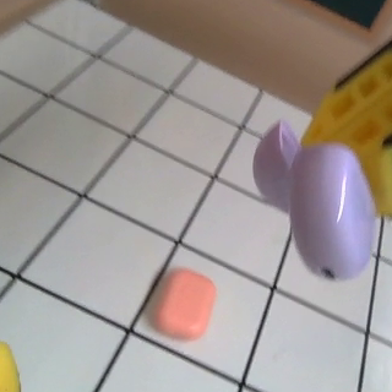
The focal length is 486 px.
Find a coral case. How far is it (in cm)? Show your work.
Location: (184, 303)
Edges: (170, 336), (196, 271)
Size in pixels = √((196 − 170)² + (336 − 271)²) = 70 px
True size ≈ 5.8 cm
Distance = focal length × true size / size in pixels = 486 × 5.8 / 70 = 40.3 cm
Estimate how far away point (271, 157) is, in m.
0.16
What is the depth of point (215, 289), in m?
0.42
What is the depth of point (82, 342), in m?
0.37
